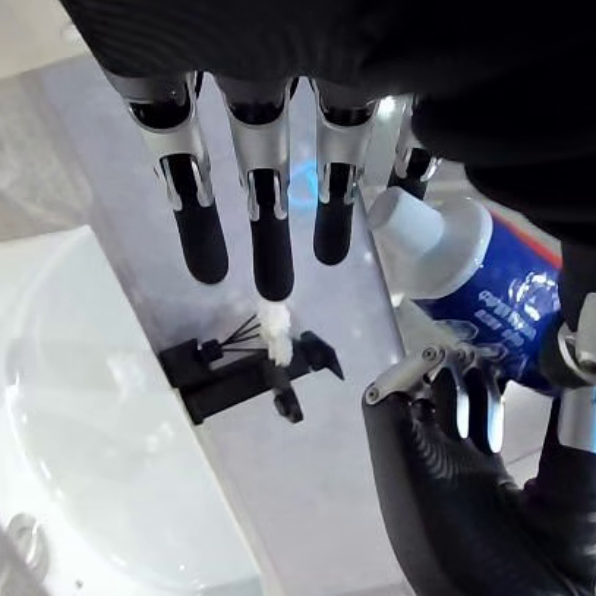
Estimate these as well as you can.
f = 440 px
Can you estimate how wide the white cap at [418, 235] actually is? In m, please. Maybe 0.026 m.
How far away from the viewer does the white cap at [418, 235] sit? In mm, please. That's 152 mm.
